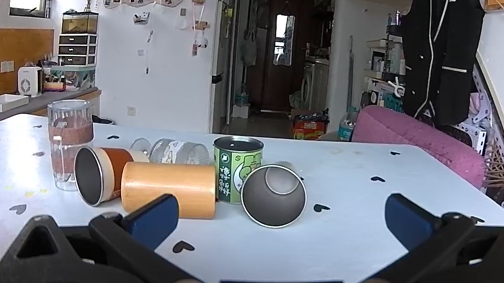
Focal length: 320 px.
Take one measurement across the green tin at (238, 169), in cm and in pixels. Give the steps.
Actual size ≈ 10.3 cm
Edges: (238, 136), (238, 203)
Size in the image = 203 - 136 = 67 px
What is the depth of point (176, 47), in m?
2.545
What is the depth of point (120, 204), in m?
0.395
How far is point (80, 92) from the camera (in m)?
2.231
